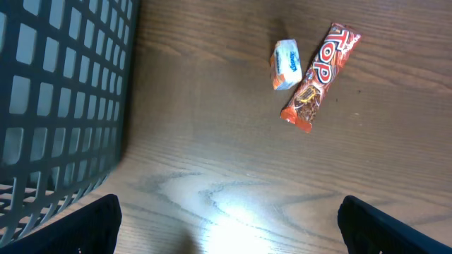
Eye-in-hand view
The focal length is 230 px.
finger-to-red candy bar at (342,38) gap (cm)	34.2
